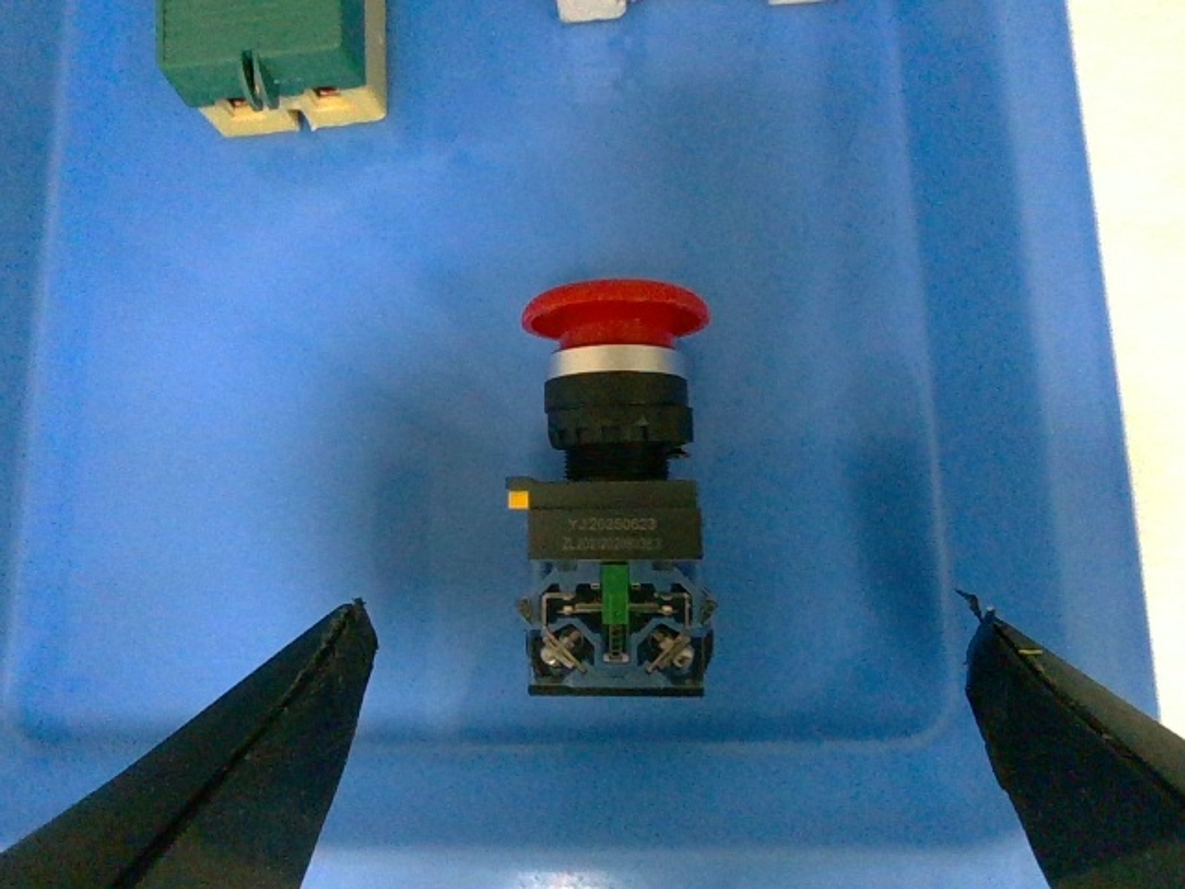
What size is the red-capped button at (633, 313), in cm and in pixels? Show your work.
Actual size ≈ 3.4 cm
Opposite edges: (524, 313), (708, 313)
Size in the image = 708 - 524 = 184 px
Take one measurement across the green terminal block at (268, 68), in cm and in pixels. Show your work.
Actual size ≈ 4.7 cm
Opposite edges: (162, 68), (386, 68)
Size in the image = 386 - 162 = 224 px
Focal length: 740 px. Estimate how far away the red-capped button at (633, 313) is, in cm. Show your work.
Depth = focal length * actual size / size in the image = 740 * 3.4 / 184 = 13.7 cm
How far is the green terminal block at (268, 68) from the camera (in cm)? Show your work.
Depth = focal length * actual size / size in the image = 740 * 4.7 / 224 = 15.5 cm
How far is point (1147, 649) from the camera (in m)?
0.13
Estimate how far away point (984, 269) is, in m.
0.15
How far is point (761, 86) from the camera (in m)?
0.18
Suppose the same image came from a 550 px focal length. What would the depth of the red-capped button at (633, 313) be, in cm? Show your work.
Depth = focal length * actual size / size in the image = 550 * 3.4 / 184 = 10.2 cm
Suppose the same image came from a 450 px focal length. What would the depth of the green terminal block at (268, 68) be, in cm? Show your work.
Depth = focal length * actual size / size in the image = 450 * 4.7 / 224 = 9.4 cm
